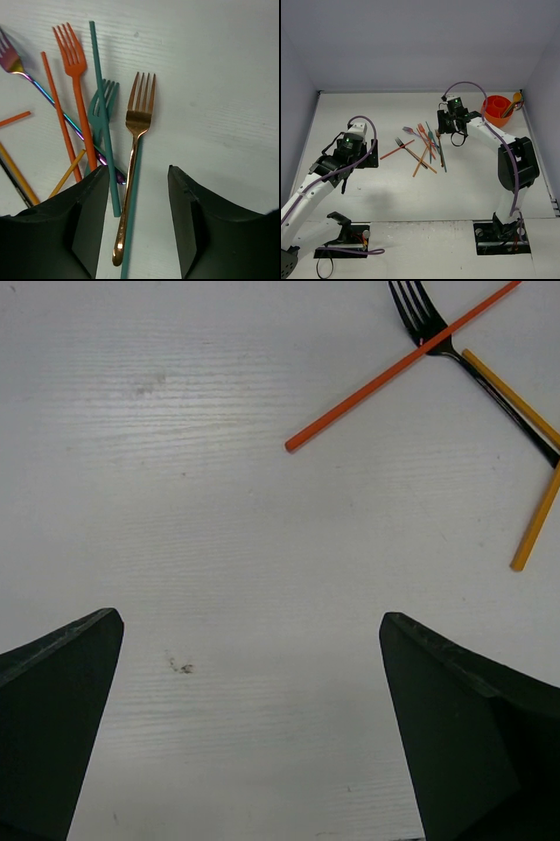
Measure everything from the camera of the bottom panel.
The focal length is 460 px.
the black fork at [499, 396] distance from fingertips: 25 cm.
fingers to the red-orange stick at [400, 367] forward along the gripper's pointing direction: 21 cm.
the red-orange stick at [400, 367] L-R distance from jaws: Right: 9 cm.
